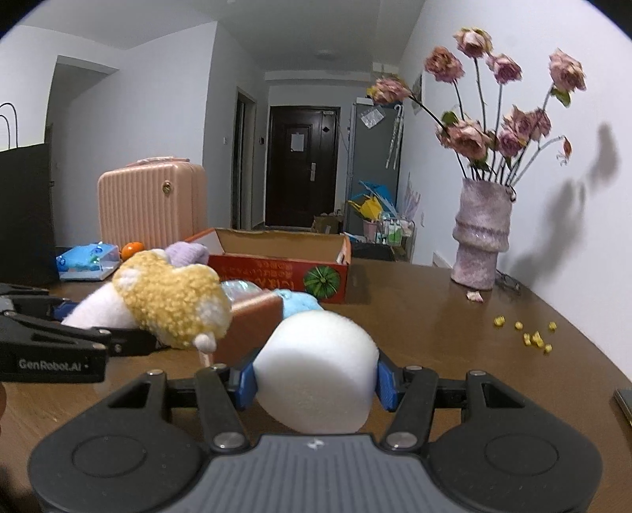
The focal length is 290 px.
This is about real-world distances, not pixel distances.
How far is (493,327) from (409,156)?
2354 millimetres

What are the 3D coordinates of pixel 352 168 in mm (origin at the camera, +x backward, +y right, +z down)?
(-2920, 378, -1231)

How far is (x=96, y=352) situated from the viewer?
0.113m

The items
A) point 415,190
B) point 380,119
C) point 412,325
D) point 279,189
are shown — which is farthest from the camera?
point 279,189

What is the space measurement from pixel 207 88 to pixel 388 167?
81.47 inches

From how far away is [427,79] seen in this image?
1640 millimetres

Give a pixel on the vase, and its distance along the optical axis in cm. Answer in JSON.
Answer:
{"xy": [480, 237], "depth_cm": 54.7}

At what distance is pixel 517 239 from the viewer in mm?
715

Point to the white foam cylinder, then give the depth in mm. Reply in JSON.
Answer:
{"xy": [316, 371], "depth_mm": 105}

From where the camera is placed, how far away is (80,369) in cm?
10.5

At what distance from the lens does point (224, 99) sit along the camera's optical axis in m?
2.737

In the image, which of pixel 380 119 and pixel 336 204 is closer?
pixel 380 119

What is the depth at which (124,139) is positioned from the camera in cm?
251.5

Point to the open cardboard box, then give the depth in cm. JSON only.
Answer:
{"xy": [284, 261], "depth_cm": 46.1}

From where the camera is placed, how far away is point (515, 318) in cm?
45.9

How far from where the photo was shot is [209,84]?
2317mm

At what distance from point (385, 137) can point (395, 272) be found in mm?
2655

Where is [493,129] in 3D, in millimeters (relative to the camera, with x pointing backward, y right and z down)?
(-814, 641, -566)

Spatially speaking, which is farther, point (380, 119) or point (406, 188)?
point (380, 119)

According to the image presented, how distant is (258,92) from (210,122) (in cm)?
174.9

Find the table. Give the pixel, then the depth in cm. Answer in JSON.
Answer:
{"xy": [454, 339], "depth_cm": 38.9}
